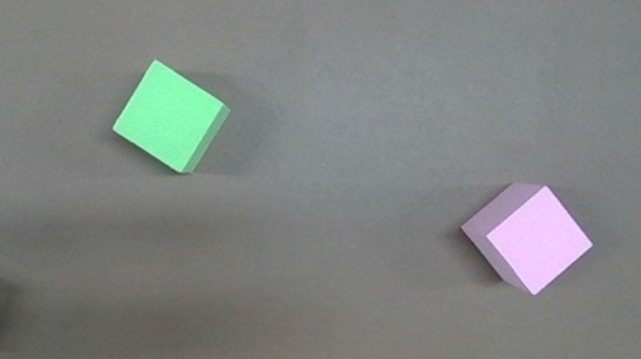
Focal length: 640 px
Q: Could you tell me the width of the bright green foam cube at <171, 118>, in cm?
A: 6.4 centimetres
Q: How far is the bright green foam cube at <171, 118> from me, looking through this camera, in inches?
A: 18.3 inches
